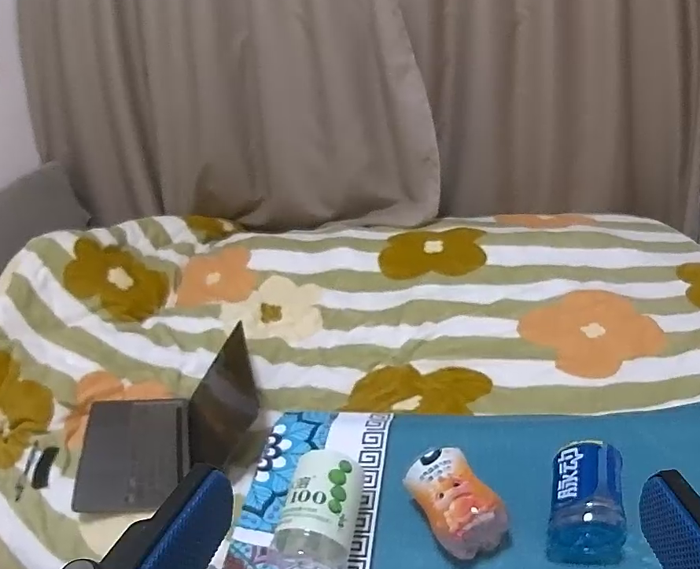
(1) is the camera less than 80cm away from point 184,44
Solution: No.
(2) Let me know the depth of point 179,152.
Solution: 145cm.
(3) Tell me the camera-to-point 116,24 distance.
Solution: 122cm.
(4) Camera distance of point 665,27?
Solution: 108cm.
